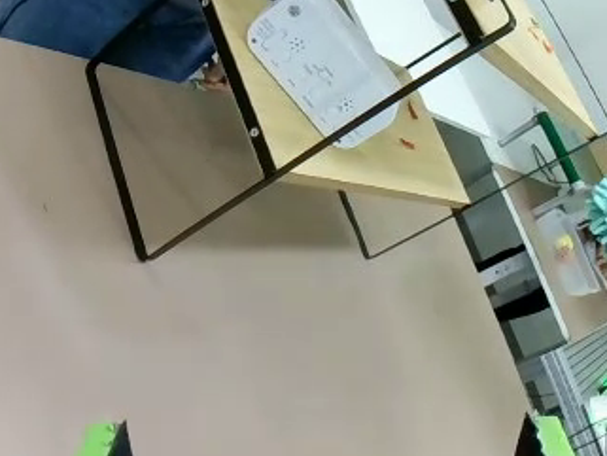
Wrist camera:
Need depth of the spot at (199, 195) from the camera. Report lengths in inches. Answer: 27.0 inches.
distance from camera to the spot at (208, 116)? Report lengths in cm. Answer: 76.0 centimetres.
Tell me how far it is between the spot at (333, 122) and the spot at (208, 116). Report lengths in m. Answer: 0.231 metres.
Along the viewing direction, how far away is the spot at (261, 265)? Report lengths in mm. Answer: 717 millimetres.
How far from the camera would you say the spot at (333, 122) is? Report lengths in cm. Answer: 57.4 centimetres.
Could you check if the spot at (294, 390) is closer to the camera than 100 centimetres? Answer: Yep.
